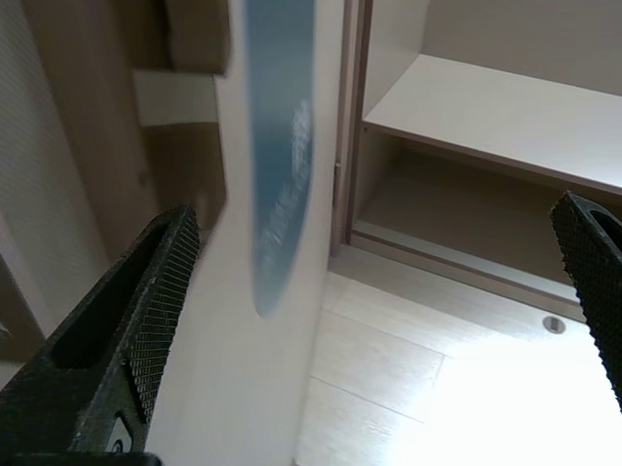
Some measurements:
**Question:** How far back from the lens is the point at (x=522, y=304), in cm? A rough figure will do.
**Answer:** 128 cm

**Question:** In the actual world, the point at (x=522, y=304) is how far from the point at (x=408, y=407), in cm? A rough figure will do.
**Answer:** 45 cm

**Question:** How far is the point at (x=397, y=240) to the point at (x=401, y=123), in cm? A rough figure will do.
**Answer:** 36 cm

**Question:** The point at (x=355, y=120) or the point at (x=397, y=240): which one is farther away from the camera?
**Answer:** the point at (x=397, y=240)

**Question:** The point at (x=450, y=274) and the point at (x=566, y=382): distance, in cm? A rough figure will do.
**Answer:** 39 cm

